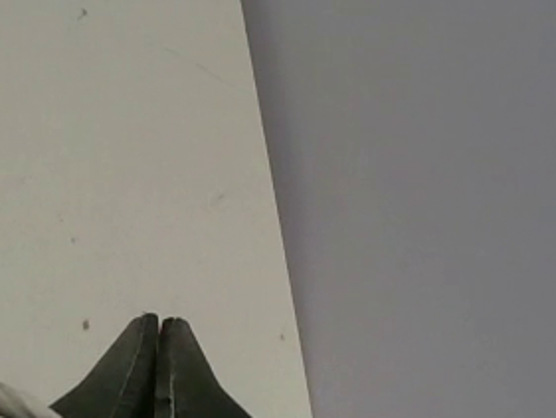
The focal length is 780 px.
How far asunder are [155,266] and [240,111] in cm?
15.7

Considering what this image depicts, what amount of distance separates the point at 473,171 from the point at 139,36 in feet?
0.835

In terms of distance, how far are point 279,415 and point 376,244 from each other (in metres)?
0.161

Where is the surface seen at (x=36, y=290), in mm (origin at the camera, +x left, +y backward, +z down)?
(149, -464, 50)

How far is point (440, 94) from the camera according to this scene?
0.571 meters

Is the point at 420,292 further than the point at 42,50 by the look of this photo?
Yes

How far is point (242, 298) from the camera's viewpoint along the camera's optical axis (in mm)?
613

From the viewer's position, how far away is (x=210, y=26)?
0.611 meters

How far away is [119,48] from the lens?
21.05 inches

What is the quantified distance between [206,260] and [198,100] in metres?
0.122

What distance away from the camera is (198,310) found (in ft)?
1.881

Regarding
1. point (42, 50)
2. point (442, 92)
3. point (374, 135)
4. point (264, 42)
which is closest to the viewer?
point (42, 50)

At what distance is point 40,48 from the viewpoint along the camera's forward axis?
1.585 ft

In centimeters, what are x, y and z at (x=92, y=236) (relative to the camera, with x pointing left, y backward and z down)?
(12.3, -50.1, 1.8)

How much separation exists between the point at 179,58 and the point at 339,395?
0.311 meters

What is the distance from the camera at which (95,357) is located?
49.4 cm

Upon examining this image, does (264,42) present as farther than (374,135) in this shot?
Yes

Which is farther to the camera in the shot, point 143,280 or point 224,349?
point 224,349

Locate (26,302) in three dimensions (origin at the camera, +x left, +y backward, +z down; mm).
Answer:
(153, -457, 57)

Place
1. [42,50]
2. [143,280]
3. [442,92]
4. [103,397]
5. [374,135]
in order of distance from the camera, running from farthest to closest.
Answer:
[374,135], [442,92], [143,280], [42,50], [103,397]

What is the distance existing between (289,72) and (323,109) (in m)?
0.044

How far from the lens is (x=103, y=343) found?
501mm

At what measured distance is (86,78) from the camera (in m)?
0.510
